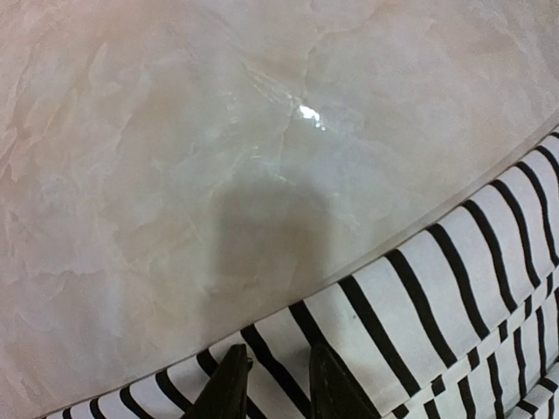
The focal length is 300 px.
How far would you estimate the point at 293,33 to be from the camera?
0.332ft

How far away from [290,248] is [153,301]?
0.052m

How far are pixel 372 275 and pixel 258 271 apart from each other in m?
0.039

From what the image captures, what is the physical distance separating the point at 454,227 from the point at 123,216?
12.1 centimetres

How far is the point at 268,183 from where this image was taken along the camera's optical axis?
0.099 meters

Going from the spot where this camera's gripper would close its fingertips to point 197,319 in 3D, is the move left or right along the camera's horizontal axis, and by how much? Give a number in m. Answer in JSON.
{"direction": "left", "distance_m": 0.028}

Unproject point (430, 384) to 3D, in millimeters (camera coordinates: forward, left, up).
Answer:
(95, -62, -73)

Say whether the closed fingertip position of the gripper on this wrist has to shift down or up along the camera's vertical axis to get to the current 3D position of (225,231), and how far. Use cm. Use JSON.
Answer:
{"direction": "up", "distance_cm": 4.4}

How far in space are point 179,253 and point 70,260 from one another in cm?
4.6

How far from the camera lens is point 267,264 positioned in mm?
98

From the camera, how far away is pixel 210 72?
9.9cm

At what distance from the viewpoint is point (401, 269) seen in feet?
0.317

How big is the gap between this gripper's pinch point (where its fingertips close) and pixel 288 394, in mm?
18

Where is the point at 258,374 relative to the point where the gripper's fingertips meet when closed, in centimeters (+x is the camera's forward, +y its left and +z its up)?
(0.1, 0.7, -0.8)

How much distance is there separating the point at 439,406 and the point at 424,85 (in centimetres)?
13.7

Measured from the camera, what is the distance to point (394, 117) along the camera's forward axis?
102mm

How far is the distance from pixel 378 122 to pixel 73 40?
13.4 cm

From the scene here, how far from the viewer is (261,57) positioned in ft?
0.329

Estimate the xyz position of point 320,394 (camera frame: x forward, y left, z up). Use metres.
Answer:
(0.066, -0.011, -0.049)

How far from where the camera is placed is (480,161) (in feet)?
0.343

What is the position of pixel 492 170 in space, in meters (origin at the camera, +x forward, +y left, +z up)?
(0.105, -0.093, 0.015)

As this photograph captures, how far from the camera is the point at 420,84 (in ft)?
0.341
